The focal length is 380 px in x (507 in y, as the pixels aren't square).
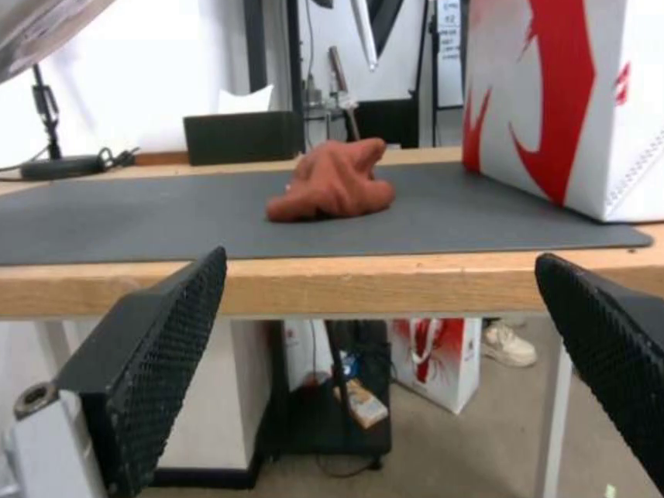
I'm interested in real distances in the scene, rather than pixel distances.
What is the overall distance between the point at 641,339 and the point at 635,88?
0.26 metres

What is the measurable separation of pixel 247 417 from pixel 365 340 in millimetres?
590

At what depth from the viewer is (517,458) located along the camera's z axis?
1129mm

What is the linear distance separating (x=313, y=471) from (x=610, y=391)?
1.19 m

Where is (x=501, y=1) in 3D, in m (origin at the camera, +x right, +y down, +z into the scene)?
(0.182, -0.199, 0.393)

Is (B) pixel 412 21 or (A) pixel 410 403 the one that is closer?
(A) pixel 410 403

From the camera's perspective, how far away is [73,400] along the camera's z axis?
7.0 cm

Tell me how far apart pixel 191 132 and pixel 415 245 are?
2.202 feet

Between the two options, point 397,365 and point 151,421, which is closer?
point 151,421

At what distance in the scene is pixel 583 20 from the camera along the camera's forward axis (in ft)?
0.94

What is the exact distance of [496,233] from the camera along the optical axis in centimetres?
27.9

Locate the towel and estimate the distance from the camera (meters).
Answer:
(333, 181), 0.342 meters

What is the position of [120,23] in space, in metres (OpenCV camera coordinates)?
(-0.498, -0.400, 0.903)

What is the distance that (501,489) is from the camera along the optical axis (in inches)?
41.35

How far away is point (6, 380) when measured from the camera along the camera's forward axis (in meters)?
1.17

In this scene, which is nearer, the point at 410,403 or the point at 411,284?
the point at 411,284

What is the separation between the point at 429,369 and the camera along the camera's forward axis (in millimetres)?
1337

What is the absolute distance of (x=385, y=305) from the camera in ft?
0.80
